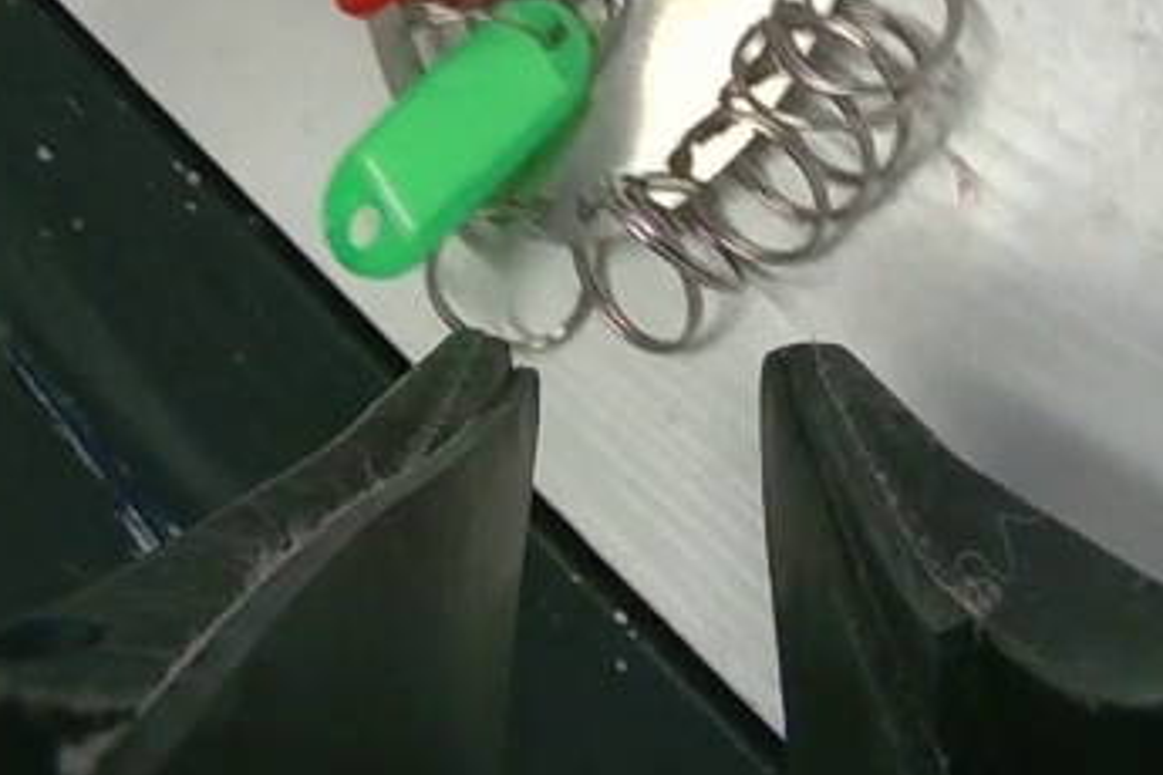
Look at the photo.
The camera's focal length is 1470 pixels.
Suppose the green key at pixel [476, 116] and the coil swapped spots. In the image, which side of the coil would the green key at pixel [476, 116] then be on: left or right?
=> right
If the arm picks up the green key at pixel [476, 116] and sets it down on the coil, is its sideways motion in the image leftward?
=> no
